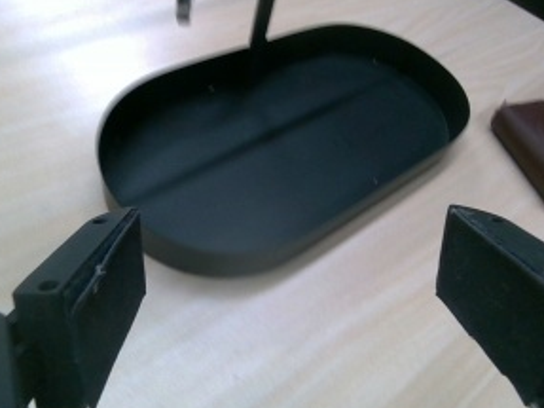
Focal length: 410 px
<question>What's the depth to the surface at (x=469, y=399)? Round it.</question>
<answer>Roughly 22 centimetres from the viewpoint.</answer>
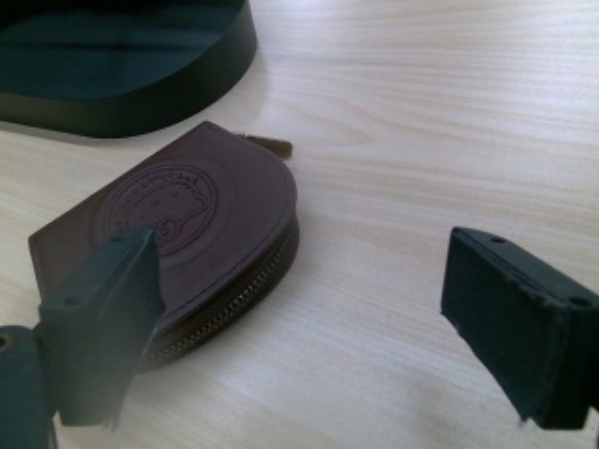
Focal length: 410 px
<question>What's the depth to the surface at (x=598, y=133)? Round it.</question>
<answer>Roughly 19 centimetres from the viewpoint.</answer>
